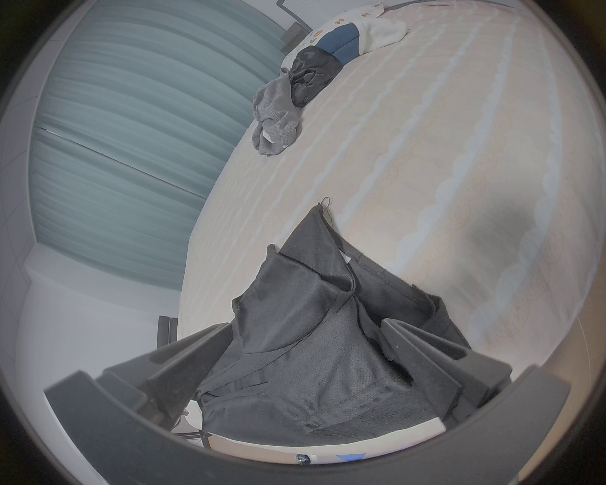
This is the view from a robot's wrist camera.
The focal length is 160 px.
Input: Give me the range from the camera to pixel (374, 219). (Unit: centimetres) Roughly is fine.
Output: Approx. 15 cm
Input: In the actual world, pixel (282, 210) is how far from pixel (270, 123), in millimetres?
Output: Approx. 229 mm
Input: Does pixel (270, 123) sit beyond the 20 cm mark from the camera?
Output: Yes
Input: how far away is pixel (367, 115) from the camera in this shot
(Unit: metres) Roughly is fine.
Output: Approx. 0.19 m
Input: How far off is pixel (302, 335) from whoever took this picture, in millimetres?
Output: Approx. 157 mm
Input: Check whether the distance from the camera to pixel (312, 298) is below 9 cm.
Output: No
